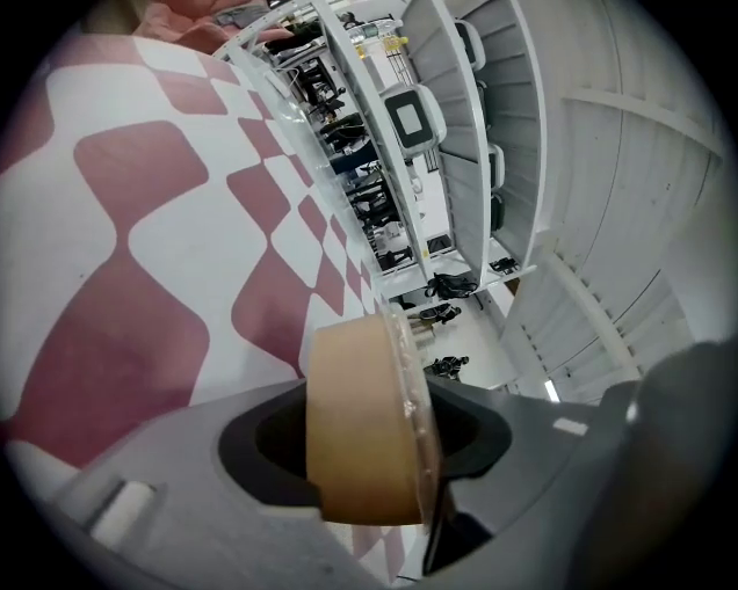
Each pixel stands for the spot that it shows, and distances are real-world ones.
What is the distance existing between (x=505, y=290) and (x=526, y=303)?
1654 millimetres

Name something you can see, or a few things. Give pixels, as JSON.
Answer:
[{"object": "checked cloth", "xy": [137, 231]}]

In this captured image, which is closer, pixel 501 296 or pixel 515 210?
pixel 515 210

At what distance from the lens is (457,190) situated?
1.228 metres

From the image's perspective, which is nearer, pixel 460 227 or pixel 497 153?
pixel 497 153

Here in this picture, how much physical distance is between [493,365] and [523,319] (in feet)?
6.596

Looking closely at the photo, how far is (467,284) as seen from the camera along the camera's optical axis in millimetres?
1508

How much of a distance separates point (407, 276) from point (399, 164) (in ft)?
4.808

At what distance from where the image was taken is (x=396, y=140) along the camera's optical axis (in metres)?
0.630

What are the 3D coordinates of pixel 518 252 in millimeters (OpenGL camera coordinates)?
(1468, 422, -1390)

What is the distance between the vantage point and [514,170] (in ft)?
3.126

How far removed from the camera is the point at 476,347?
495.3cm

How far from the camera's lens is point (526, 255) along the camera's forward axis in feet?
4.166

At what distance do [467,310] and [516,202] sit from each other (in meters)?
4.956

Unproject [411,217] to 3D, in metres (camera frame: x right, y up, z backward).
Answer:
(0.243, 0.449, -0.943)

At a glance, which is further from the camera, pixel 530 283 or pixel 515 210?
pixel 530 283

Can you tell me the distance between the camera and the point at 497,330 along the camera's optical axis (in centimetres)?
487.6

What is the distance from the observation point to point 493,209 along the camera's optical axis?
108.8 centimetres
